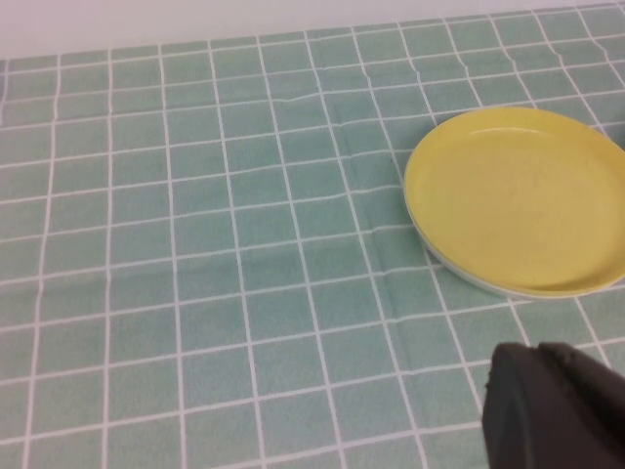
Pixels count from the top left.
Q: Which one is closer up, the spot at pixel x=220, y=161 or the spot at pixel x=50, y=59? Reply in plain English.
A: Comparing how far the spot at pixel x=220, y=161 and the spot at pixel x=50, y=59 are from the camera, the nearer is the spot at pixel x=220, y=161.
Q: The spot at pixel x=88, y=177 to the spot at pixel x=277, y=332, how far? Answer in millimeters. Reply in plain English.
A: Taking depth into account, the spot at pixel x=88, y=177 and the spot at pixel x=277, y=332 are 233 millimeters apart.
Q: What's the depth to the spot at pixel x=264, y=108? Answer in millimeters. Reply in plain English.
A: The camera is separated from the spot at pixel x=264, y=108 by 562 millimeters.
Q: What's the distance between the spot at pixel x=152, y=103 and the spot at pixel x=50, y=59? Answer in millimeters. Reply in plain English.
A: The direct distance between the spot at pixel x=152, y=103 and the spot at pixel x=50, y=59 works out to 138 millimeters.
